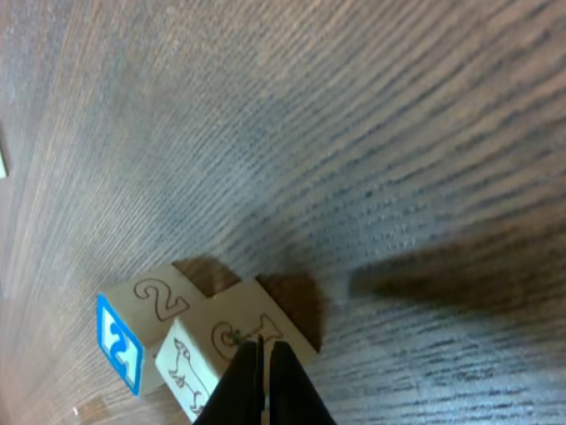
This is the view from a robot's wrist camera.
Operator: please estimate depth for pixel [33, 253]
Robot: 28.6 cm
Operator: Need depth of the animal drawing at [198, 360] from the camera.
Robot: 10.1 cm
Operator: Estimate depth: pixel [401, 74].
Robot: 8.0 cm
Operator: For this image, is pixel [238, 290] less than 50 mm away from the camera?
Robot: no
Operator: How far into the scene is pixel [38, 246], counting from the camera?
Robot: 27.2 cm
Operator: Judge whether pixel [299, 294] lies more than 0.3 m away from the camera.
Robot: no
